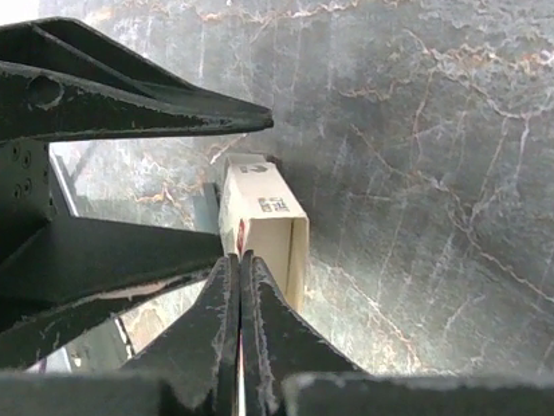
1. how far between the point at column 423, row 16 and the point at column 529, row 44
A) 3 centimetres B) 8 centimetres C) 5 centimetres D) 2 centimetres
A) 3 centimetres
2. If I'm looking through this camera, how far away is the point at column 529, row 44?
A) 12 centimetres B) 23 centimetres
A) 12 centimetres
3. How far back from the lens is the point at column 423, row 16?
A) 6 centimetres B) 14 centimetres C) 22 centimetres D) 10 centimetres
B) 14 centimetres
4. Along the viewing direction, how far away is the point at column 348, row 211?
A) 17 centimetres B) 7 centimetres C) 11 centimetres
A) 17 centimetres
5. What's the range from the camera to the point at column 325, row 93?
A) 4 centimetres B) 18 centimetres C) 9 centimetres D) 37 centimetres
B) 18 centimetres
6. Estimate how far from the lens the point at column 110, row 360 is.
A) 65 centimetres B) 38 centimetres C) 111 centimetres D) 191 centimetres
B) 38 centimetres
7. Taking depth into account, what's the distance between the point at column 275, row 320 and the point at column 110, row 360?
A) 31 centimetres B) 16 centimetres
A) 31 centimetres
